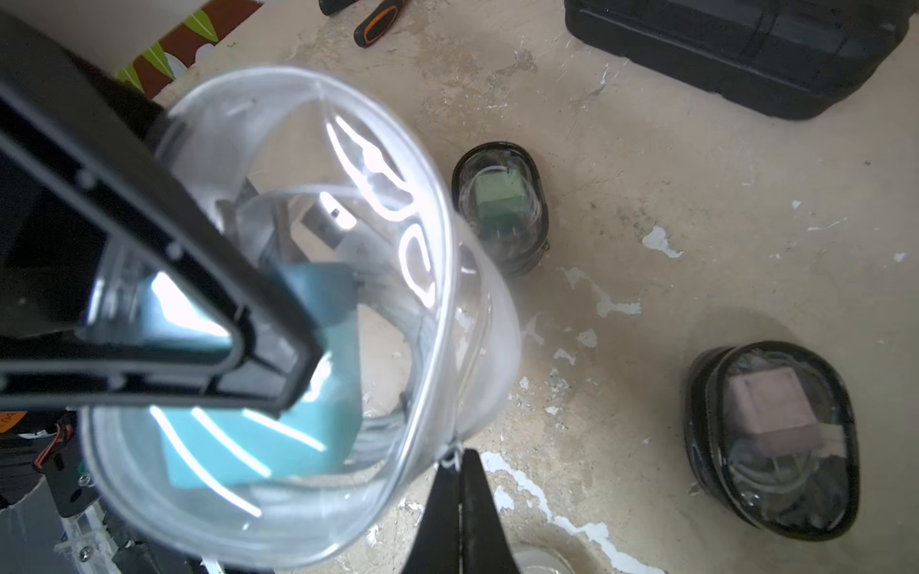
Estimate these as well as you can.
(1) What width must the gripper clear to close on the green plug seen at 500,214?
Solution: For the green plug seen at 500,214, the width is 4.1 cm.
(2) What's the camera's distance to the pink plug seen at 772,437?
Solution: The pink plug seen at 772,437 sits 19.2 cm from the camera.
